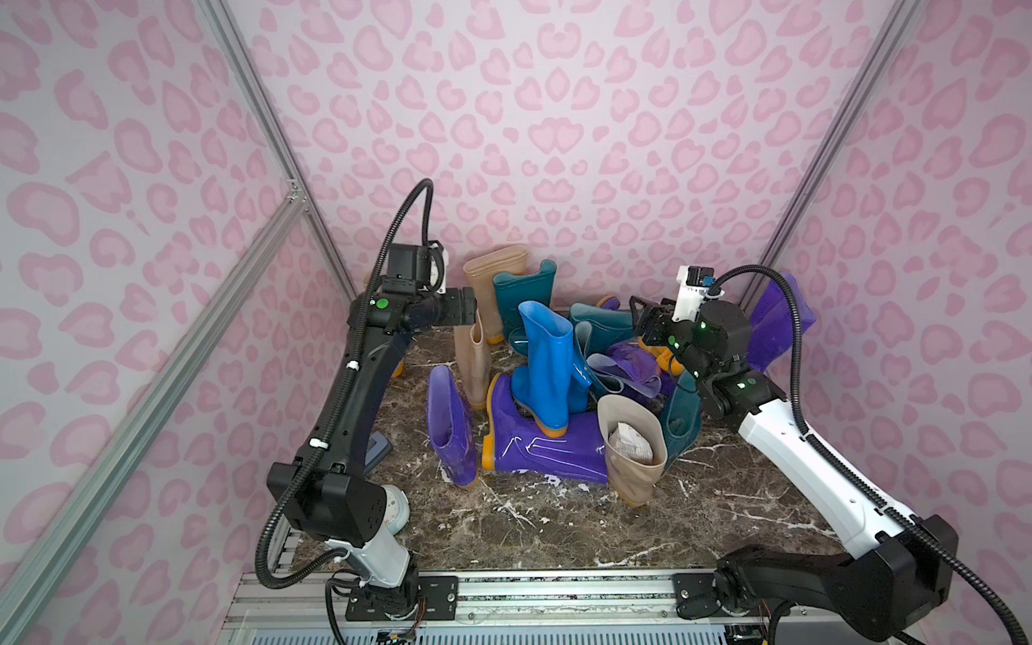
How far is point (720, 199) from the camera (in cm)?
100.3
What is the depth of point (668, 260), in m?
1.144
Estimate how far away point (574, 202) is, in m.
1.011
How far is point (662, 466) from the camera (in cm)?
64.3
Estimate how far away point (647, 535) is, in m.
0.823
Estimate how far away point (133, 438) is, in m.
0.536
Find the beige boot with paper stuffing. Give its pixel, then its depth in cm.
(633, 430), 74.7 cm
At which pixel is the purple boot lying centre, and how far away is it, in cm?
(513, 443), 87.7 cm
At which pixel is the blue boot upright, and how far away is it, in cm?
(551, 386), 81.0 cm
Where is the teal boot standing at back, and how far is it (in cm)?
(512, 289), 94.2 cm
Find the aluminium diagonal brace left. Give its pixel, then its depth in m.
(138, 425), 0.548 m
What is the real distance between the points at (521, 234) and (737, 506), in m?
0.825
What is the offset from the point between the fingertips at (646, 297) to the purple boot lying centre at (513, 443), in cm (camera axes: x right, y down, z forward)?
-25.3, 30.3, 12.9
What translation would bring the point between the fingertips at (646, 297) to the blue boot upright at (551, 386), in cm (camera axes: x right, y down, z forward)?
-17.3, 17.1, 6.2
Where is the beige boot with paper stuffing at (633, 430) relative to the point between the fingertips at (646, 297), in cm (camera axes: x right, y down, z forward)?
-2.3, 24.7, -0.1
